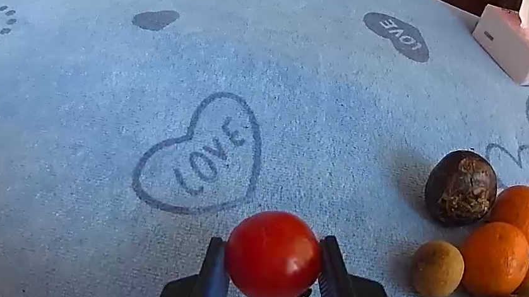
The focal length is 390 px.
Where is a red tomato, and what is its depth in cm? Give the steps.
Pixel: (273, 256)
Opposite edges: (224, 253), (321, 263)
Size in pixels = √((321 − 224)² + (263 − 253)²) = 98 px
Real size ≈ 2.9 cm
Distance from the camera = focal length × real size ÷ size in pixels = 390 × 2.9 ÷ 98 = 11.5 cm
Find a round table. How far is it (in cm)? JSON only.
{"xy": [24, 142], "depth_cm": 16.3}
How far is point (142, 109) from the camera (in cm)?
19.8
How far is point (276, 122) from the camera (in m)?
0.216
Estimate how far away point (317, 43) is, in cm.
28.2
